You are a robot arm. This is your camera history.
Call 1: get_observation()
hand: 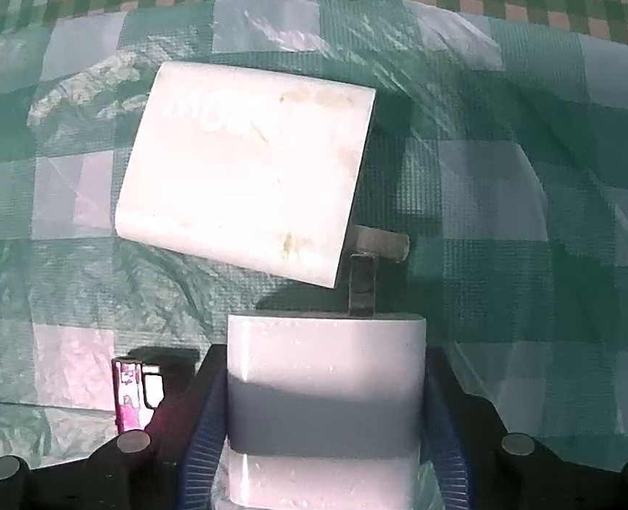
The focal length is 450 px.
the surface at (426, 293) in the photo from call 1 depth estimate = 12.5 cm
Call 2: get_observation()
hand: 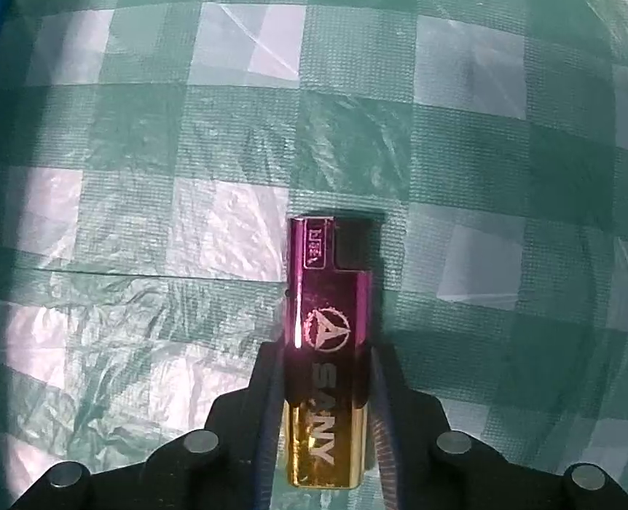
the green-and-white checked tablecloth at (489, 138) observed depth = 12.2 cm
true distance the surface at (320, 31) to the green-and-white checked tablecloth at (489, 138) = 6.0 cm
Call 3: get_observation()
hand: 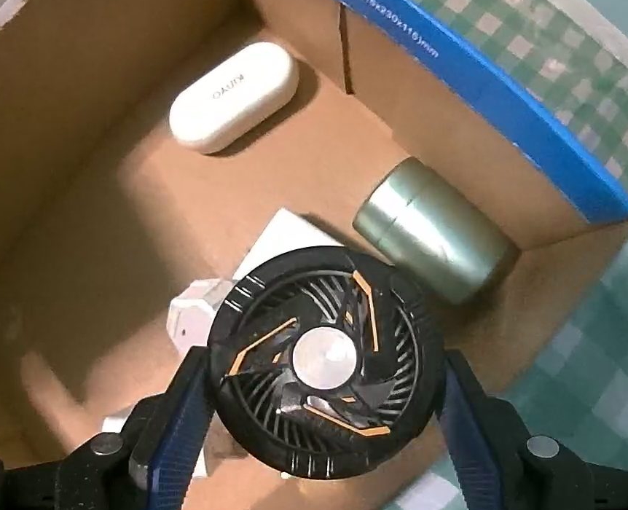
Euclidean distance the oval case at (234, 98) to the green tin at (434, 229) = 11.6 cm
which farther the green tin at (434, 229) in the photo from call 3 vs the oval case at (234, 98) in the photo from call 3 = the oval case
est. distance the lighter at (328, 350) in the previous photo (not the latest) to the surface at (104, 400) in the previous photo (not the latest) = 8.0 cm
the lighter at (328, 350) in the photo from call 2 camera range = 11.4 cm
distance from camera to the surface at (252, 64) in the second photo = 12.6 cm
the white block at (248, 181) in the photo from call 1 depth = 10.1 cm
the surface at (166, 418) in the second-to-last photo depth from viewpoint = 13.2 cm
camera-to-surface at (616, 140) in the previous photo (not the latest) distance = 11.7 cm
